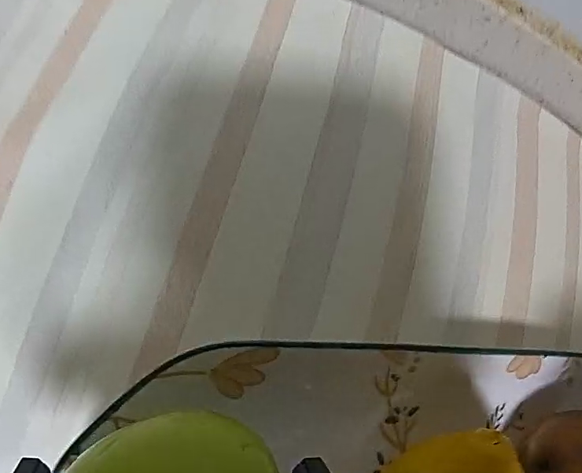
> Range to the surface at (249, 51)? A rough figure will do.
21 cm
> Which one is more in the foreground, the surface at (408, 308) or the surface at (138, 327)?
The surface at (138, 327)
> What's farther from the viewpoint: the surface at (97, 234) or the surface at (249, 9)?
The surface at (249, 9)
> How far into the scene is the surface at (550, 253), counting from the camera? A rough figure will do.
22 cm
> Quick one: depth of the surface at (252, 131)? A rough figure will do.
19 cm
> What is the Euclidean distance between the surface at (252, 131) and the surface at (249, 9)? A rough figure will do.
7 cm
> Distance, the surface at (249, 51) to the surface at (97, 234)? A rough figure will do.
11 cm
